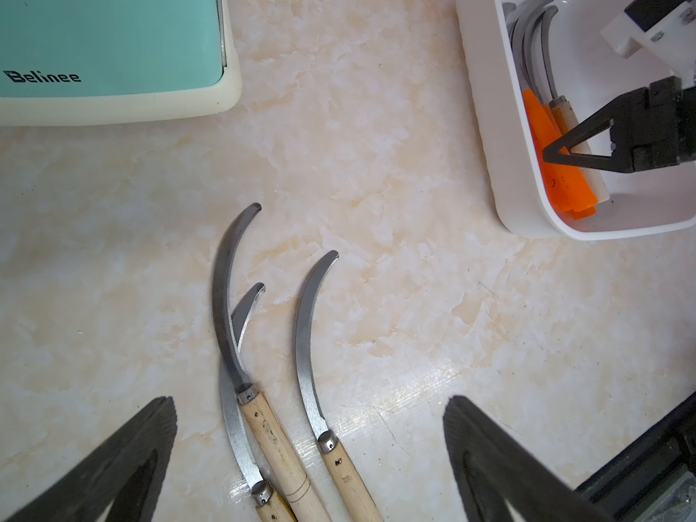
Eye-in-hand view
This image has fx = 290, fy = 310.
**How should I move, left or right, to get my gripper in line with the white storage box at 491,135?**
right

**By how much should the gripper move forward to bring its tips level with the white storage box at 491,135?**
29.2 centimeters

